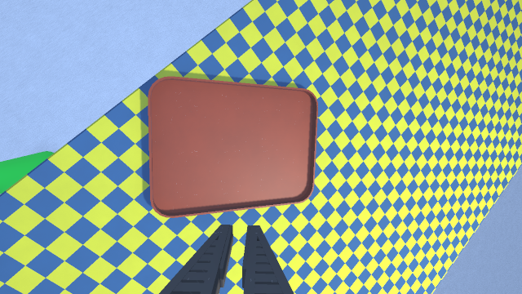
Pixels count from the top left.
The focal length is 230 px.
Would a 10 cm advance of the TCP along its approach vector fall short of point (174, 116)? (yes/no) Yes
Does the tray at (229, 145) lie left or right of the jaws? Left
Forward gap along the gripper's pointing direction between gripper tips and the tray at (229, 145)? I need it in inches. 10.0 in
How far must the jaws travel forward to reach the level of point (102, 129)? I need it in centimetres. 19.9 cm
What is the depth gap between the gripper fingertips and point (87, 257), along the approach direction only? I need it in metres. 0.165 m
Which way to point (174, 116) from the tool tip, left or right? Left
